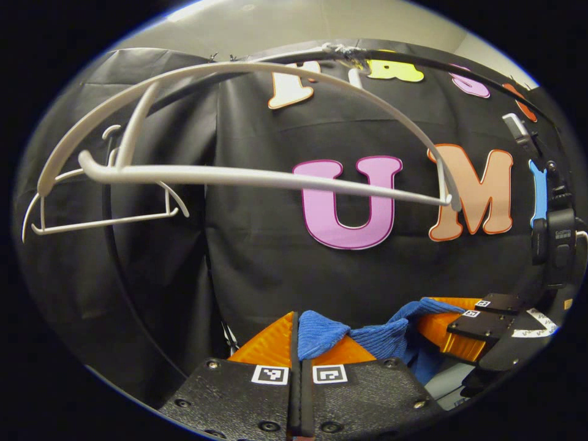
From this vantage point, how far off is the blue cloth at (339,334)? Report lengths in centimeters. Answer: 9.1
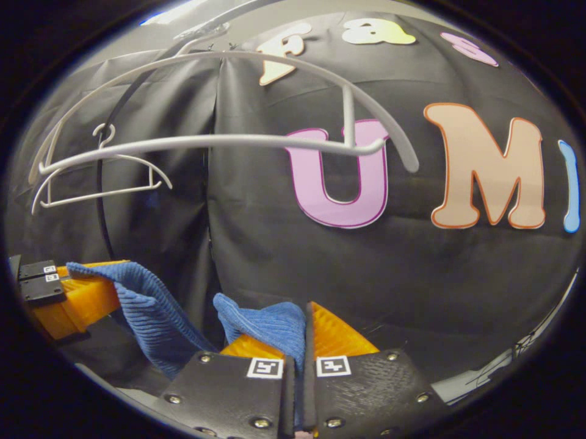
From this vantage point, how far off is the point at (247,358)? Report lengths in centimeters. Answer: 6.2
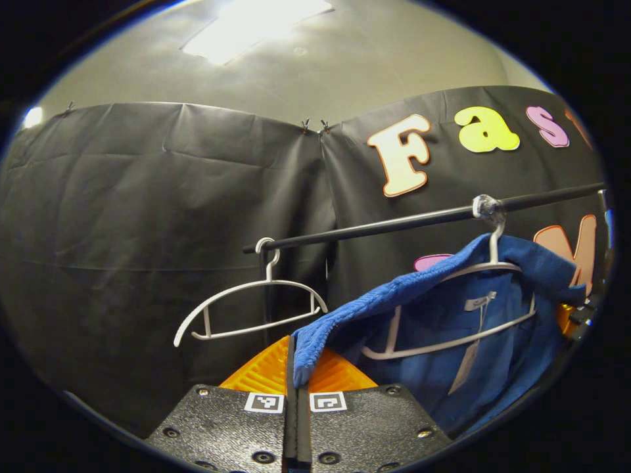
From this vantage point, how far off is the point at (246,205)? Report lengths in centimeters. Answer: 61.6
